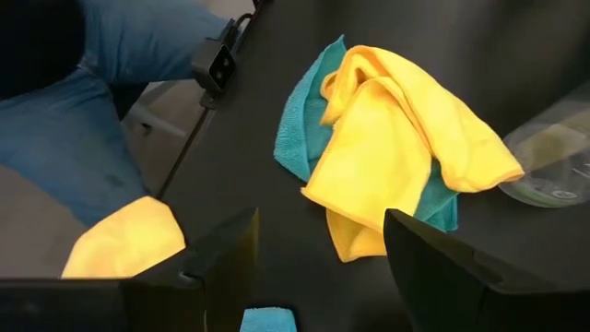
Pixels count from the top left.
- Which is closer to the camera if you compare pixel column 332, row 267 and pixel column 292, row 51?
- When pixel column 332, row 267 and pixel column 292, row 51 are compared by distance to the camera, the closer is pixel column 332, row 267.
- camera to pixel column 222, row 166 distance pls
Give it in cm.
- The estimated depth of pixel column 222, row 166 from the camera is 34.4 centimeters.
- Of the two, pixel column 65, row 224 and pixel column 455, row 257, which one is farther back?
- Of the two, pixel column 65, row 224 and pixel column 455, row 257, the farther is pixel column 65, row 224.
- Find the depth of pixel column 68, row 244. Give it in cm.
- The scene depth at pixel column 68, row 244 is 118.7 centimeters.
- Camera distance of pixel column 150, row 149? Give it in cm.
- The depth of pixel column 150, row 149 is 124.1 centimeters.
- Say how far pixel column 68, row 244 is from pixel column 65, row 224. Give it in cm.
- The segment joining pixel column 68, row 244 and pixel column 65, row 224 has a length of 8.8 centimeters.
